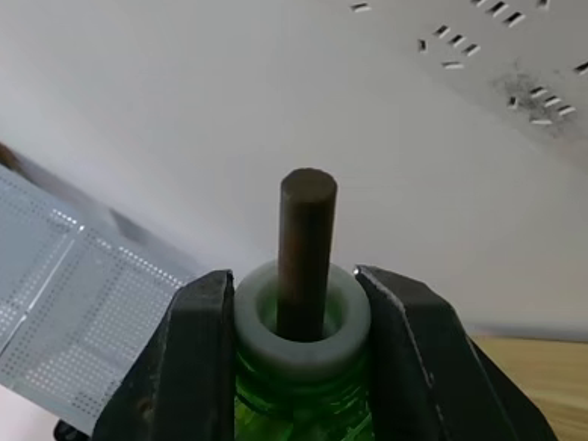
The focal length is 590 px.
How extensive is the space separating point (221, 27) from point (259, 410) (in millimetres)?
279

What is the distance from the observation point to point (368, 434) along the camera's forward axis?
9.0cm

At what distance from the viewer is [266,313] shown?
0.090 meters

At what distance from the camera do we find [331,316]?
9.2 cm

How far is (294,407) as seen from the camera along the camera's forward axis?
8.6 cm

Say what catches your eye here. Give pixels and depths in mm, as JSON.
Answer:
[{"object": "brown wick", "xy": [306, 234], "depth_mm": 79}]

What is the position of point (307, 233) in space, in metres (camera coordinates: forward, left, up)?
(0.079, -0.002, -0.002)

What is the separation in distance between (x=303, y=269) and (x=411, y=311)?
0.016 meters

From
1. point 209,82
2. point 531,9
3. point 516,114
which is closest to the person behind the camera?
point 531,9

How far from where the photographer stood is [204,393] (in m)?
0.065

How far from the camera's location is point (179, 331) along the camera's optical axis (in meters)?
0.073

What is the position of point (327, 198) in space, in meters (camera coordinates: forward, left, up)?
(0.077, -0.004, 0.003)

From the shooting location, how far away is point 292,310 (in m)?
0.086

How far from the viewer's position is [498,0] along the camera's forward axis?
0.182 m

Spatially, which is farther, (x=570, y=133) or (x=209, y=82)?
(x=209, y=82)

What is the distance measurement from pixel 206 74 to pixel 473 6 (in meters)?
0.240

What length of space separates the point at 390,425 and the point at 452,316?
1.6 cm

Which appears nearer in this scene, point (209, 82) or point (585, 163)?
point (585, 163)
